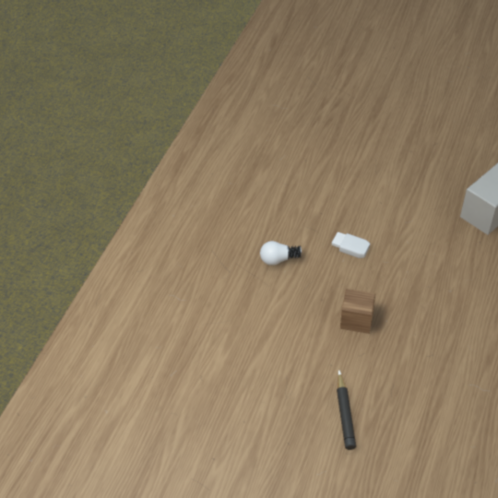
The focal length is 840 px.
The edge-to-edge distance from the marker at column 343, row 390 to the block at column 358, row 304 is 5.8 cm.
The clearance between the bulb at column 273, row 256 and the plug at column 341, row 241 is 4.1 cm.
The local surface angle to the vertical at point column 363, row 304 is 90°.
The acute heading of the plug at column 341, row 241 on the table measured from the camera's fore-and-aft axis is 61°.
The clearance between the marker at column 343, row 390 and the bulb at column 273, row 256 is 16.1 cm.
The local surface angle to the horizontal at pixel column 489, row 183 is 0°.
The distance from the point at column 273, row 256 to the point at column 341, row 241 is 9.3 cm.
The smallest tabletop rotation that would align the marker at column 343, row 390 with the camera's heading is 1°.
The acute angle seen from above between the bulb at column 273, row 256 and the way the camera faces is 90°.
